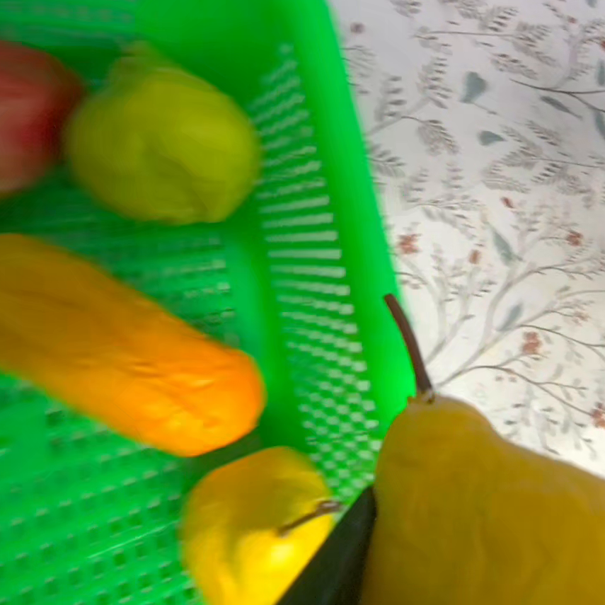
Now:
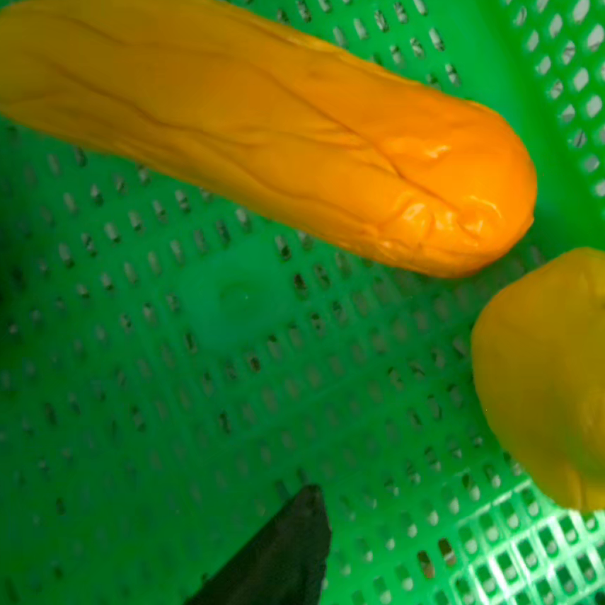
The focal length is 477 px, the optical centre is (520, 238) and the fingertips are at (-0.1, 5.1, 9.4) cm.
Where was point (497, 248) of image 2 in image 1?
[222, 442]
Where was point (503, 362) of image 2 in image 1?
[203, 515]
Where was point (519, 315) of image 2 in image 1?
[222, 487]
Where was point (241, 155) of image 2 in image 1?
[72, 371]
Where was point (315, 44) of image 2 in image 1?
[144, 303]
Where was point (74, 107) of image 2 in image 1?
out of view
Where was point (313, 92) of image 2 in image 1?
[134, 338]
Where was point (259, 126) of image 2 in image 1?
[90, 355]
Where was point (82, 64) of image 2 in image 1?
out of view
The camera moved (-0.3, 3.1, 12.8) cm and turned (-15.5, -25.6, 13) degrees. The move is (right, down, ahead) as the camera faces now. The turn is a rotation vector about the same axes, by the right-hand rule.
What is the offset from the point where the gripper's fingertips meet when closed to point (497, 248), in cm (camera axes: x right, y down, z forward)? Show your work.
Same point in image 1: (222, 442)
Lens distortion: small, but non-square pixels can throw off triangulation
Depth ≈ 11.5 cm
Right of the camera = (x − centre x) × depth ÷ focal length = (497 − 520) × 11.5 ÷ 477 = -0.6 cm
Down from the camera = (y − centre y) × depth ÷ focal length = (248 − 238) × 11.5 ÷ 477 = 0.2 cm
From the fingertips = (right, down, depth) − fingertips = (-0.6, 0.2, 11.5) − (-0.1, 5.1, 9.4) = (-0.5, -4.9, 2.1) cm
Between the fingers? no
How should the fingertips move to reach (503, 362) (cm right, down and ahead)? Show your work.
Same point in image 1: (203, 515)
Lens distortion: small
Corrected for the turn = (203, 515) rotated by (15.5, 25.6, -13) degrees = (508, 365)
Disparity in x = 508 − 503 = 5 px, too small to triangulate
Depth ≈ 10.8 cm
Right of the camera ≈ -0.4 cm
Down from the camera ≈ 2.6 cm
From the fingertips = (right, down, depth) − fingertips = (-0.4, 2.6, 10.8) − (-0.1, 5.1, 9.4) = (-0.3, -2.5, 1.4) cm
Between the fingers? no
